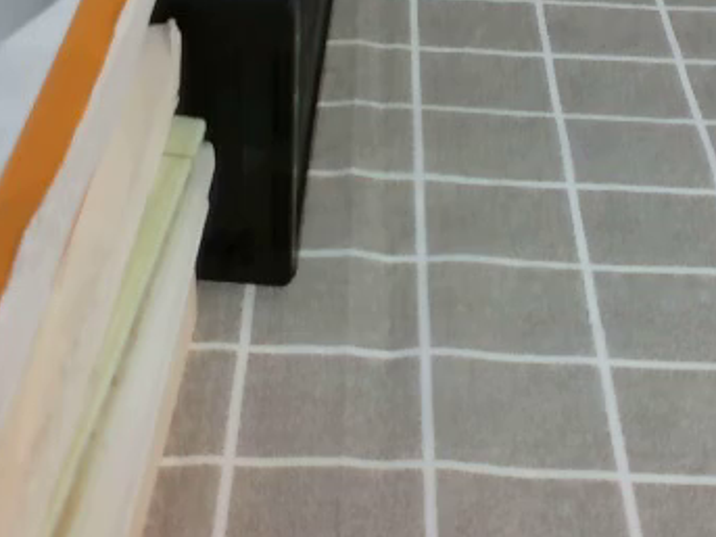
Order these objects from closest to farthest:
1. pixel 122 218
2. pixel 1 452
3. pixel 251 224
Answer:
pixel 1 452 → pixel 122 218 → pixel 251 224

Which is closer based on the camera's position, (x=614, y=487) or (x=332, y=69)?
(x=614, y=487)

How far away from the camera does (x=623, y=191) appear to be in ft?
1.301

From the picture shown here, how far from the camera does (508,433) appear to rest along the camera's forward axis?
1.039ft

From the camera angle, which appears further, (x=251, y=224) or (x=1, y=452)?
(x=251, y=224)

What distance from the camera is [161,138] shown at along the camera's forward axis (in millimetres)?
279

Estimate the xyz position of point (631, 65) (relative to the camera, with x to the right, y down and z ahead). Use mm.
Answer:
(99, -73, 452)

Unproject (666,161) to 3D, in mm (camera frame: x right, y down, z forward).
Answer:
(101, -35, 409)

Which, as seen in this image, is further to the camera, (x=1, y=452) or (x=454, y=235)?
(x=454, y=235)

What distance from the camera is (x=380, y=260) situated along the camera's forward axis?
1.197 feet

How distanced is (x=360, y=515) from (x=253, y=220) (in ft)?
0.283

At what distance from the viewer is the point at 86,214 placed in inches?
8.69

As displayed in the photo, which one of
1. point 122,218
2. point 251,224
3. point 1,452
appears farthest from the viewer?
point 251,224

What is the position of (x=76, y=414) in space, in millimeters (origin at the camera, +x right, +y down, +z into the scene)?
(-48, 25, 222)

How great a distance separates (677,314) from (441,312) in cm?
6.7

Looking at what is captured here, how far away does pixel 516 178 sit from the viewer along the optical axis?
0.398 metres

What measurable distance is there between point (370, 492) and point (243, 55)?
108mm

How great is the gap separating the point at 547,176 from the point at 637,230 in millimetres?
36

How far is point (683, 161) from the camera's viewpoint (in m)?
0.410

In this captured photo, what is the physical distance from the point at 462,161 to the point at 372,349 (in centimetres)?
9.2

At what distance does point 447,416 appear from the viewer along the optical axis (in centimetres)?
32.0

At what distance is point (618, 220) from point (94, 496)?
206 mm

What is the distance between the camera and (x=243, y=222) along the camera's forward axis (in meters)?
0.338
